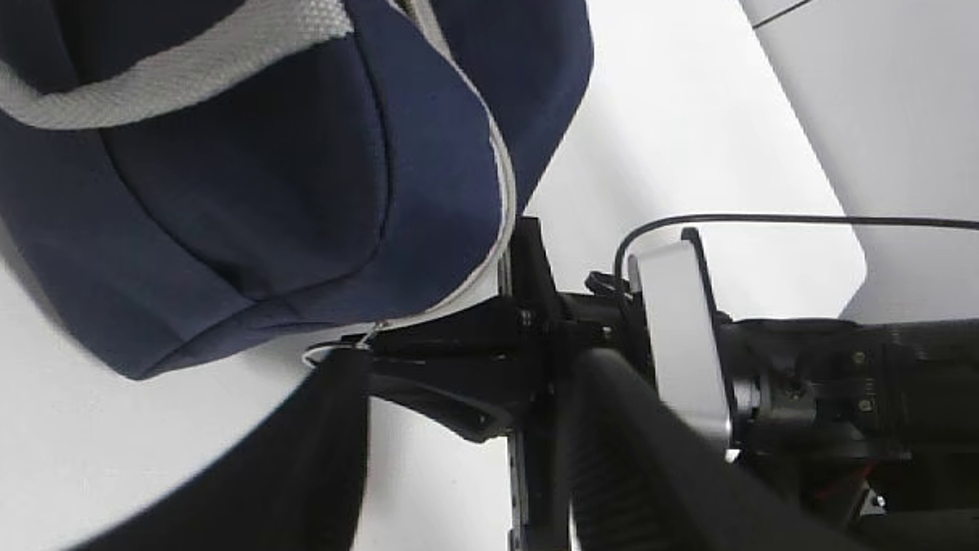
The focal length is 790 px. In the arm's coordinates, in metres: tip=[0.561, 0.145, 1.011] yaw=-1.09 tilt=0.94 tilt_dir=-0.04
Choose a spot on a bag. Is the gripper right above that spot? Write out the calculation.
Bag: at (272, 150)
Going straight down, the gripper lands at: (108, 508)
Error right in the picture ≈ -0.012 m (measured parallel to the ground, though from here the point appears right of the landing spot)
Error up in the picture ≈ 0.077 m
Picture right, in the arm's axes = (cos(yaw), sin(yaw)) = (cos(-1.09), sin(-1.09)) = (0.462, -0.887)
Picture up, in the arm's axes = (-sin(yaw), cos(yaw)) = (0.887, 0.462)
Move = error right · picture right + error up · picture up = -0.012 · (0.462, -0.887) + 0.077 · (0.887, 0.462) = (0.063, 0.046) m
New position = tip + move = (0.561, 0.145) + (0.063, 0.046) = (0.624, 0.191) m
Distance to move = √(0.063² + 0.046²) = 0.078 m
Lined up (within 0.02 m)? 0.078 ≥ 0.02, so no
